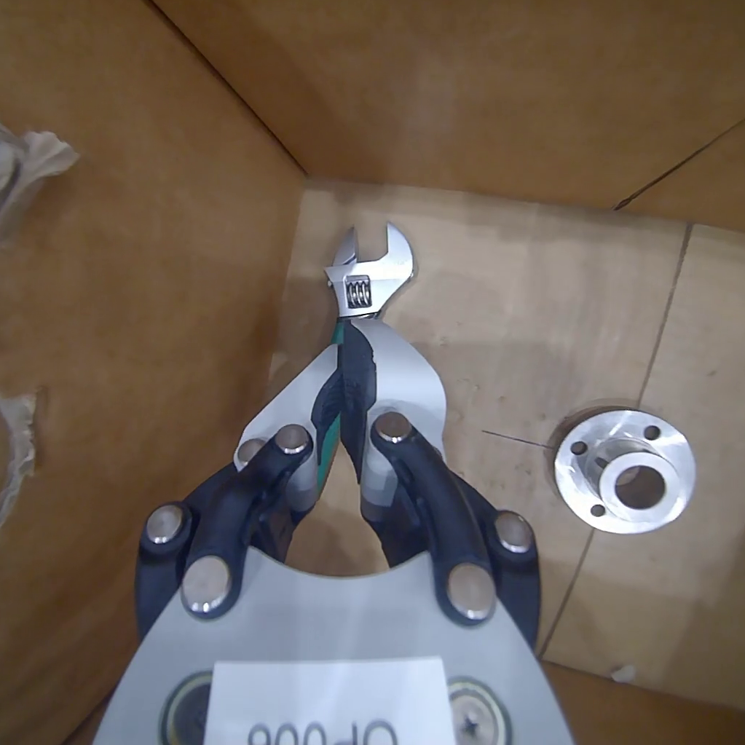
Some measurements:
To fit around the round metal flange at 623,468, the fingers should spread 56 millimetres.
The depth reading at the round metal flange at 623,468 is 129 millimetres.
